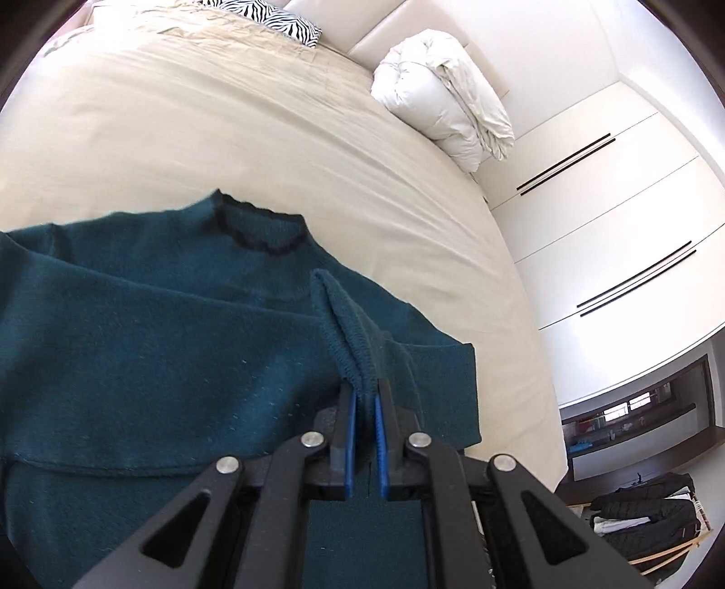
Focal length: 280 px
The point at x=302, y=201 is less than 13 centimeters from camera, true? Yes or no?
no

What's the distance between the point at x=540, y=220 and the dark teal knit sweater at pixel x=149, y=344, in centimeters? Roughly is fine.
about 204 centimeters

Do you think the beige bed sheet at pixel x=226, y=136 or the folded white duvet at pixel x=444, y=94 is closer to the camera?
the beige bed sheet

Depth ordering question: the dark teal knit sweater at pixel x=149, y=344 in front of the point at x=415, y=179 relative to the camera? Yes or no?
yes

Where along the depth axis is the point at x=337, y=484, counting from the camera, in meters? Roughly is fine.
about 0.06 meters

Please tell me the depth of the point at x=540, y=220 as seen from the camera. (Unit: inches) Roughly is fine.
about 60 inches

